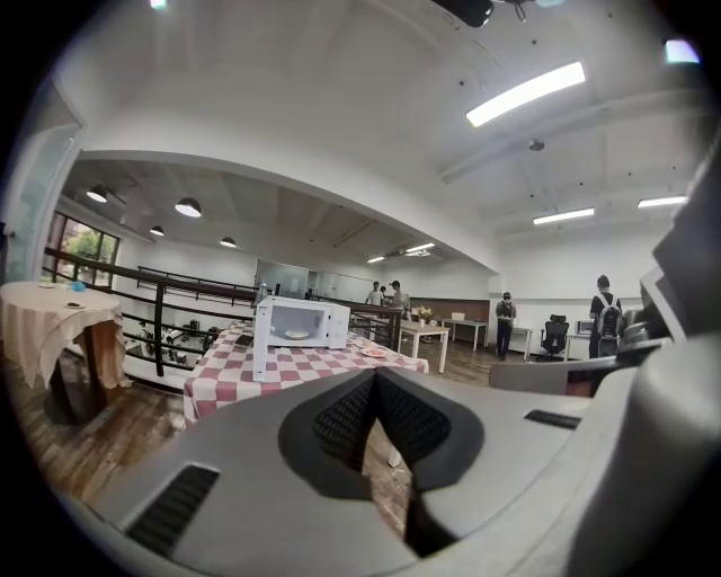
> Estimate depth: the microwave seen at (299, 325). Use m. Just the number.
0.95
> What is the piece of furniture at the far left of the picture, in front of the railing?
A round table with a tablecloth
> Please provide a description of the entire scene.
The fisheye view shows a spacious indoor area with white walls, a wooden floor and bright ceiling lights, with a grey gripper with black fingers in the foreground. An open white microwave stands on a table covered with a red and white checked cloth, and a round table with a pale cloth is to the left beside a dark railing. Several people stand near desks and tables in the background.
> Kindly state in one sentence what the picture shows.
The picture shows a gripper facing an open white microwave on a checked tablecloth in a large room where several people are standing in the background.
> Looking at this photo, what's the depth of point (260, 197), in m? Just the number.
3.36
